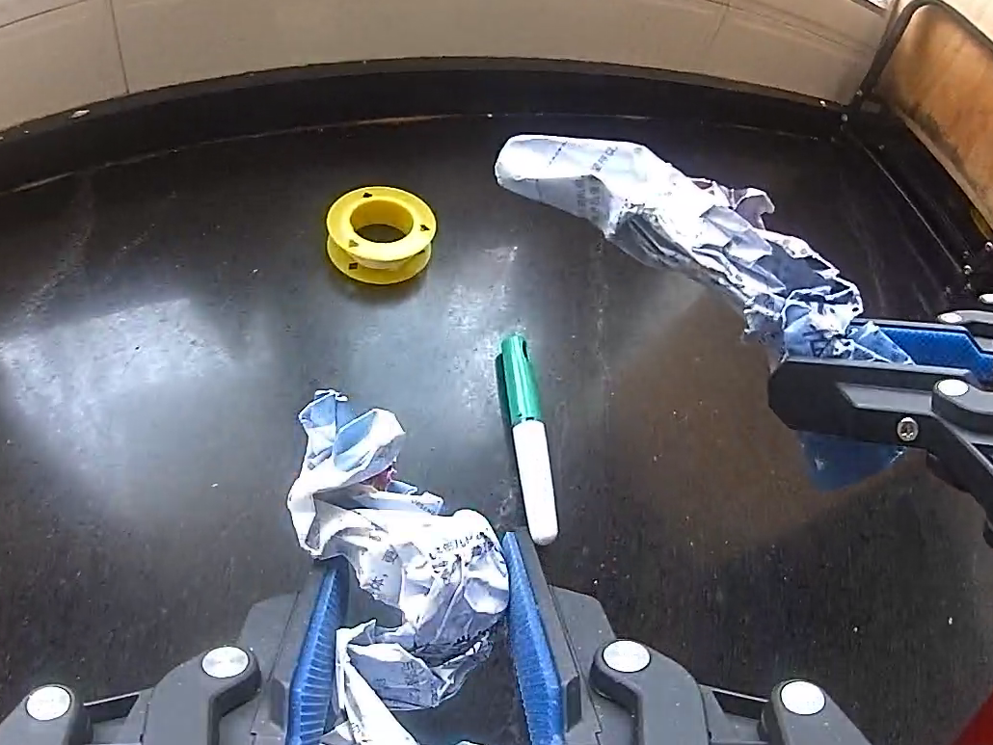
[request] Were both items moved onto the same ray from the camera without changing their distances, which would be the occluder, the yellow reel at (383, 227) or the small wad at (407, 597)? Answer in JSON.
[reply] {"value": "the small wad"}
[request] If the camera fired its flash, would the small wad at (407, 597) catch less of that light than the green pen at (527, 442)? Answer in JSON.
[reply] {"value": "no"}
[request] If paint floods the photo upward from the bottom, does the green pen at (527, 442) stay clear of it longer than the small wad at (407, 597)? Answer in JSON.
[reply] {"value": "yes"}
